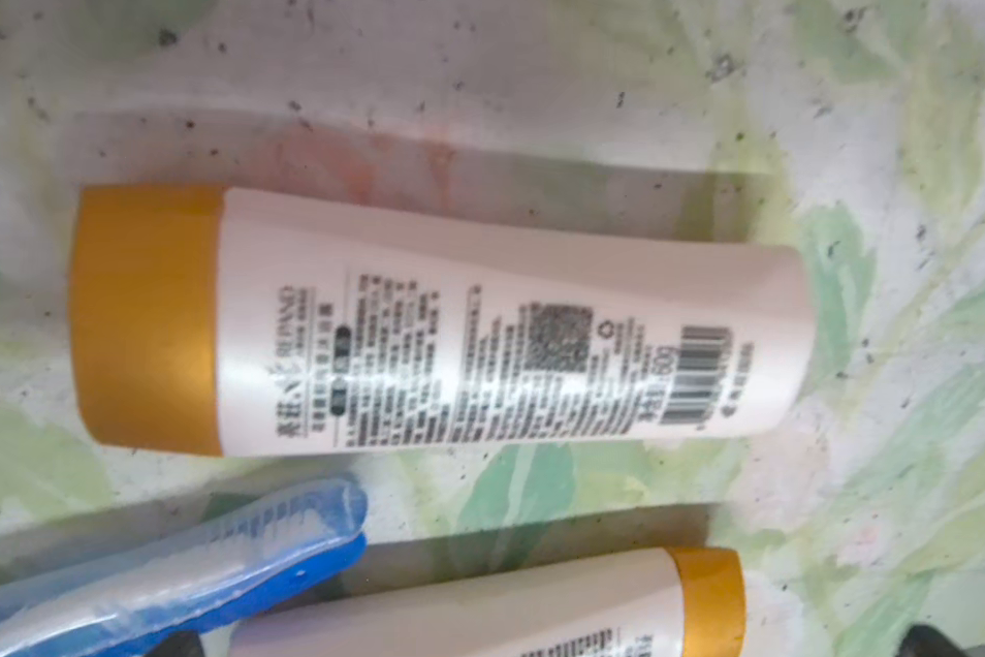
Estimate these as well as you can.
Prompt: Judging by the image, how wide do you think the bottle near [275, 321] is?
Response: 3.4cm

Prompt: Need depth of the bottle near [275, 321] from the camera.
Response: 9.8cm

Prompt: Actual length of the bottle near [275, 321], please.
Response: 11.6cm

